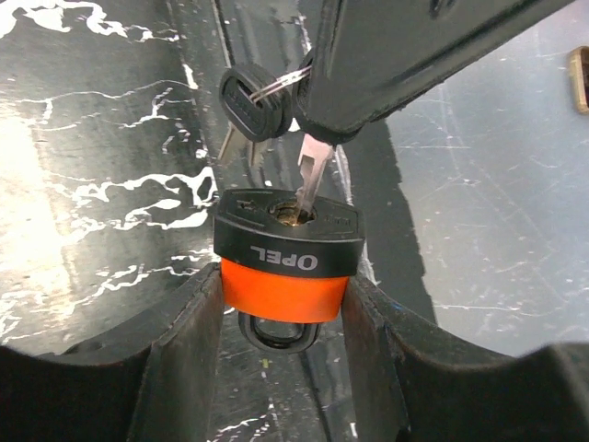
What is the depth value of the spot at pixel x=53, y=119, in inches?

Roughly 9.7 in from the viewpoint.

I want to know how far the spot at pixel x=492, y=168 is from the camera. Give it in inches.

15.0 in from the camera.

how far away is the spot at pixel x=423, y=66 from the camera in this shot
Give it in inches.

Estimated at 3.1 in.

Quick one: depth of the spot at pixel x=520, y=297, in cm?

Somewhere near 37.8 cm.

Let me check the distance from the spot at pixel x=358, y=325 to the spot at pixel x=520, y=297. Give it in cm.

About 33.8 cm apart.

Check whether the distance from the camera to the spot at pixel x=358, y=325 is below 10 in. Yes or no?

Yes.

